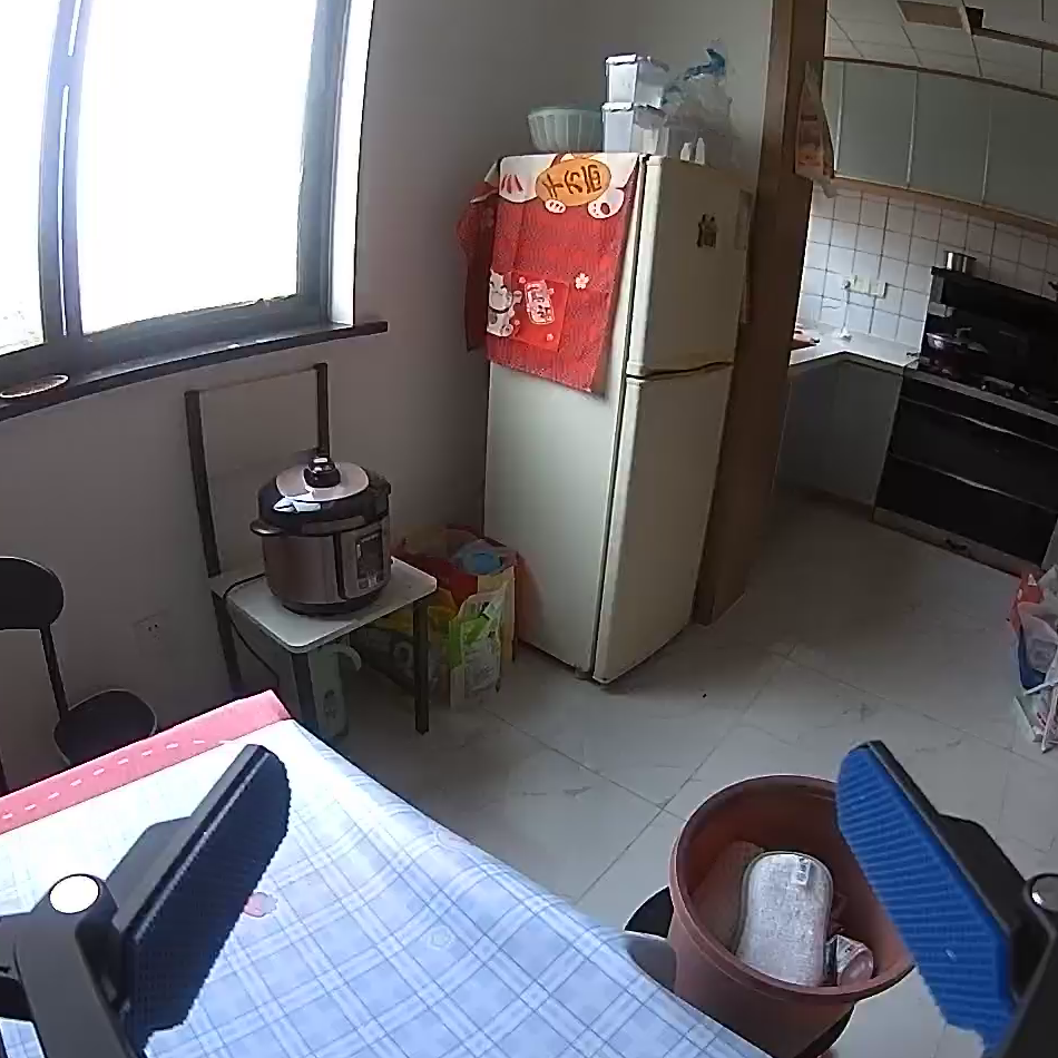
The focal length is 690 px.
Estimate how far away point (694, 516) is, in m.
1.94
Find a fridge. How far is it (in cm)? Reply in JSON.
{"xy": [598, 488], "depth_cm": 165.8}
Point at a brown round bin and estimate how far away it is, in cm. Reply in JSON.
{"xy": [784, 814], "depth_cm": 65.4}
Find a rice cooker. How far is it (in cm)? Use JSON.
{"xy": [326, 513], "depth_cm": 122.2}
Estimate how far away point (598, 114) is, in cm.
137.8
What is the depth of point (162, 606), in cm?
136.6
